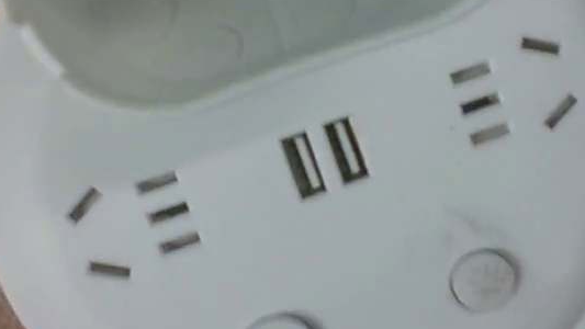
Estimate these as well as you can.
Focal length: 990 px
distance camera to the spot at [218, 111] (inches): 7.3
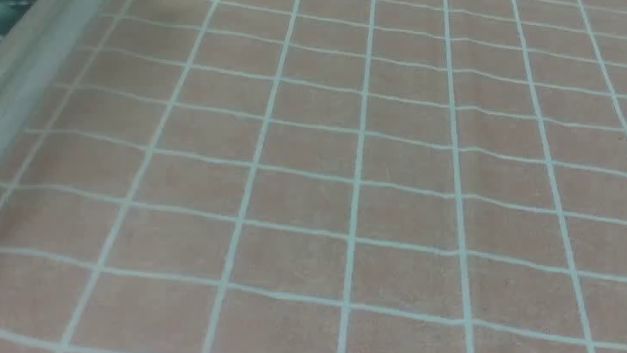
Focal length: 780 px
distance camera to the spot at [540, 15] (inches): 20.6
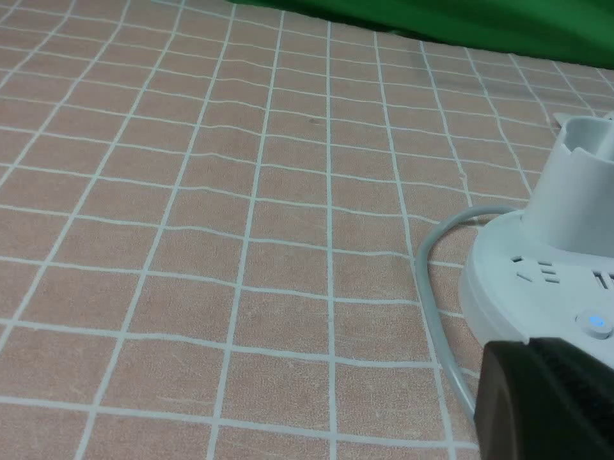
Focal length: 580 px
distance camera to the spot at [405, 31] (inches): 25.7
